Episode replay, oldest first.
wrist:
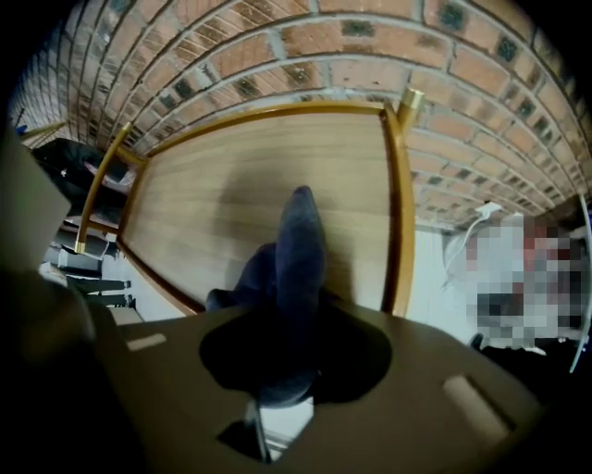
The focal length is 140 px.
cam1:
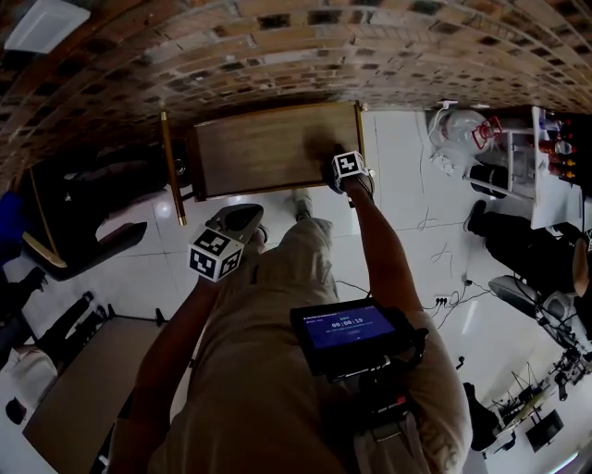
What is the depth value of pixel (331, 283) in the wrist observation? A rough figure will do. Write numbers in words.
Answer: One hundred eight millimetres
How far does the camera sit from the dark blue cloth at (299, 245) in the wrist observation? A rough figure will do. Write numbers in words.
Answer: Ninety millimetres
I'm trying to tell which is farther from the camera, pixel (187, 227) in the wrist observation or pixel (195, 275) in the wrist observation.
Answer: Pixel (187, 227) in the wrist observation
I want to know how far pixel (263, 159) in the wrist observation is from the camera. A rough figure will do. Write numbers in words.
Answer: One hundred fifty-eight millimetres
